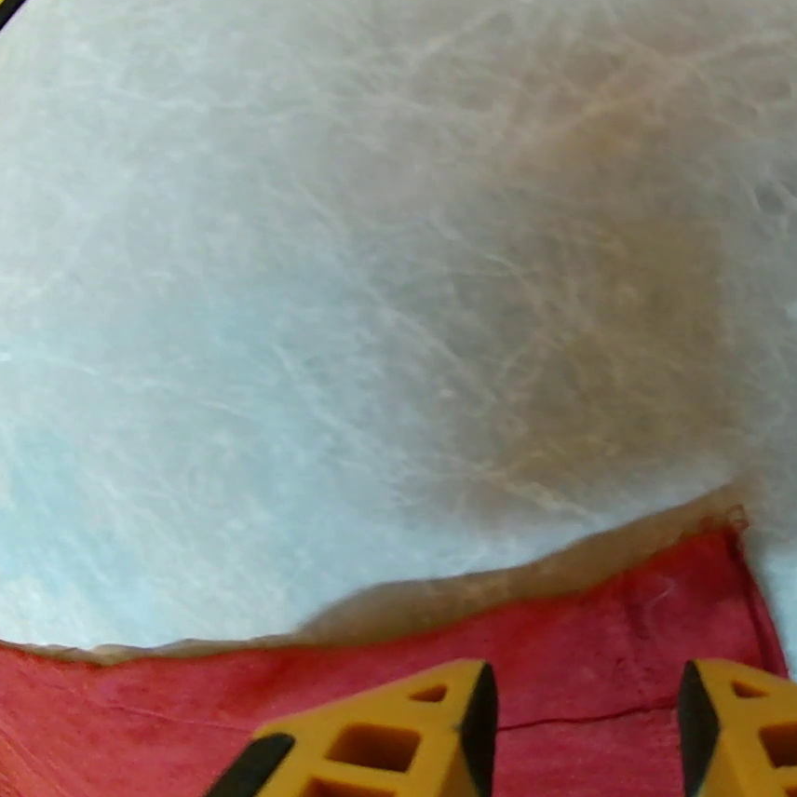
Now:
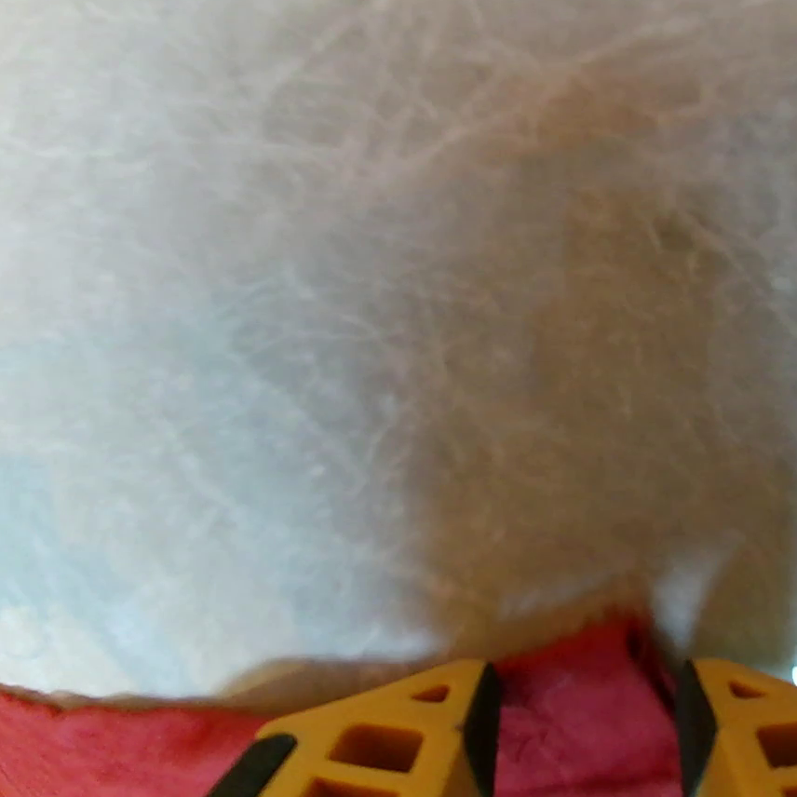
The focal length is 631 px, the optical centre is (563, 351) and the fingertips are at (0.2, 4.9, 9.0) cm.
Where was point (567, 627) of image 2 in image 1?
[666, 538]
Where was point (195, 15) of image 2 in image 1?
out of view
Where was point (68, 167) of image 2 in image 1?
[191, 116]
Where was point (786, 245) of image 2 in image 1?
out of view
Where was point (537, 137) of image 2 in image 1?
[662, 116]
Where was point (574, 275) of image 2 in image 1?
[690, 227]
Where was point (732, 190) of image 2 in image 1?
out of view
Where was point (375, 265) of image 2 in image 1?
[519, 213]
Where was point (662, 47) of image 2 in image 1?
[760, 53]
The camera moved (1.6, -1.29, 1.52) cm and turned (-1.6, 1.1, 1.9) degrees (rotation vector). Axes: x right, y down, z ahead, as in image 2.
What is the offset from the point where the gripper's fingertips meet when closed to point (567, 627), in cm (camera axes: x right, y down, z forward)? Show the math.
Match in image 1: (666, 538)
Lens distortion: too large to triangulate
Depth by eye ~ 9.0 cm
Right of the camera ~ 0.1 cm
Down from the camera ~ 4.2 cm
From the fingertips = (right, down, depth) - fingertips = (0.1, 4.2, 9.0) - (0.2, 4.9, 9.0) = (-0.1, -0.7, 0.0) cm
Between the fingers? yes
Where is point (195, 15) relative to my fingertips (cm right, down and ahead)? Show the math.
Match in image 1: out of view, so can't triangulate
Depth by eye ~ 7.7 cm
Right of the camera ~ -6.1 cm
Down from the camera ~ -5.6 cm
From the fingertips = (right, down, depth) - fingertips = (-6.1, -5.6, 7.7) - (0.2, 4.9, 9.0) = (-6.3, -10.5, -1.3) cm
Between the fingers? no
